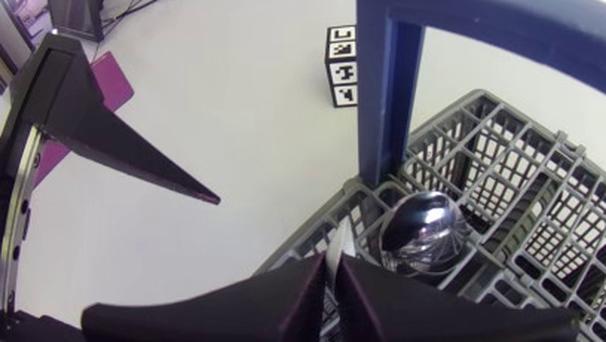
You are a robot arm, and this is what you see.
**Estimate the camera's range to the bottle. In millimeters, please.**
This image doesn't seem to have a bottle in it.

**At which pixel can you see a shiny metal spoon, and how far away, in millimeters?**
column 416, row 232, 108 mm

